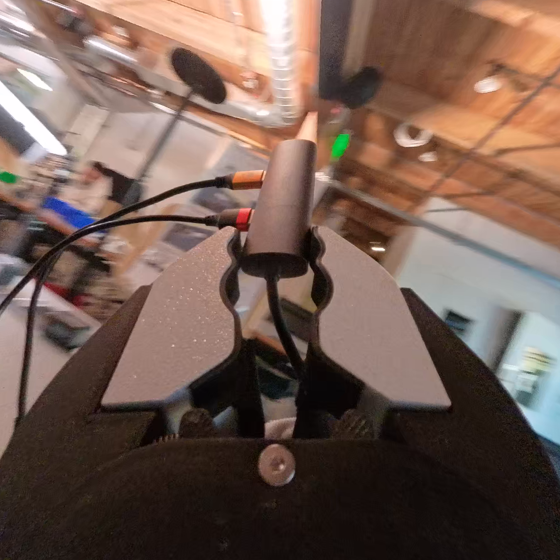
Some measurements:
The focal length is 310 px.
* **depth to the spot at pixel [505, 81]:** 8.2 ft.
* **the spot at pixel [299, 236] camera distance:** 0.4 ft.
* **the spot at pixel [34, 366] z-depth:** 1.7 ft.
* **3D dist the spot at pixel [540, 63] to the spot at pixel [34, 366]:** 11.3 ft.
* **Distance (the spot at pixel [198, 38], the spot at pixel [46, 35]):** 8.3 ft.
